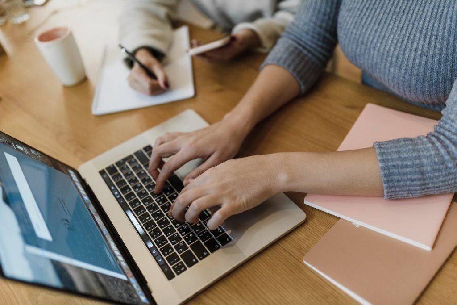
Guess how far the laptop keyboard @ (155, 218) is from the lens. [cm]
85.4
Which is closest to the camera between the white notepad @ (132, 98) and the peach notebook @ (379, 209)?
peach notebook
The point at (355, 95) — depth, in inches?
39.9
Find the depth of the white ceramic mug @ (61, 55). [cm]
111.9
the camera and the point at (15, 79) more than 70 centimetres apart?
yes
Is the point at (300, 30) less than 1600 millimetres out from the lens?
yes
